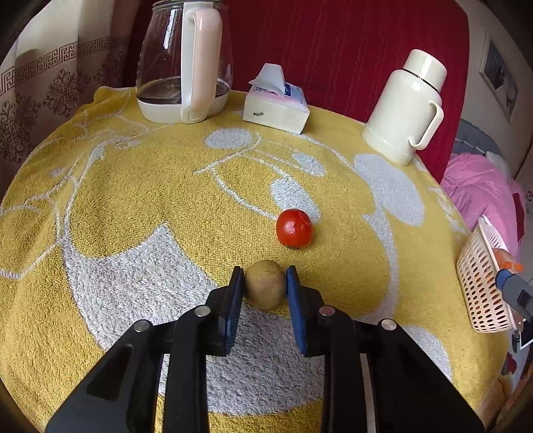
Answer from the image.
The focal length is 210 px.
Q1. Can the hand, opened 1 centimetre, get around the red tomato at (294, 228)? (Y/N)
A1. N.

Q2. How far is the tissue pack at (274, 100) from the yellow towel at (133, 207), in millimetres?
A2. 226 millimetres.

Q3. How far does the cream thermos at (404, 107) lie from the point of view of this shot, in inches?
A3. 10.4 inches.

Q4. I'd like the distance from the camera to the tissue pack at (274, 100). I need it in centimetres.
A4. 25.2 centimetres.

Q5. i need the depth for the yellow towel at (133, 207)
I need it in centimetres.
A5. 14.1 centimetres.

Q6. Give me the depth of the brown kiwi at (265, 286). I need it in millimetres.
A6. 109 millimetres.

